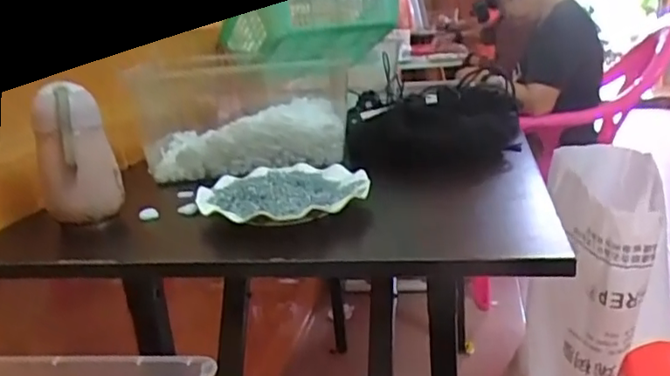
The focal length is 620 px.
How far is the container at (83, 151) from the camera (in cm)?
64.6
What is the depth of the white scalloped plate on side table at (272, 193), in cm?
67.5
